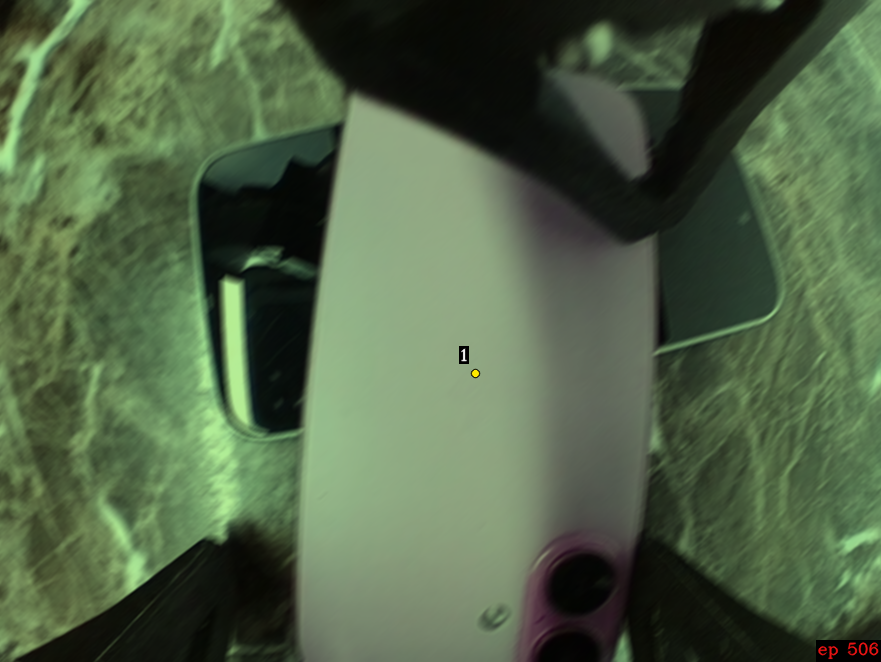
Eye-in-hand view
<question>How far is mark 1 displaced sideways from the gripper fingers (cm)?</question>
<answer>Right by 0.9 cm</answer>
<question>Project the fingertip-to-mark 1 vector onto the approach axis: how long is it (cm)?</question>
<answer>1.4 cm</answer>
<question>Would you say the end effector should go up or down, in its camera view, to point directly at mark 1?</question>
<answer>Up</answer>
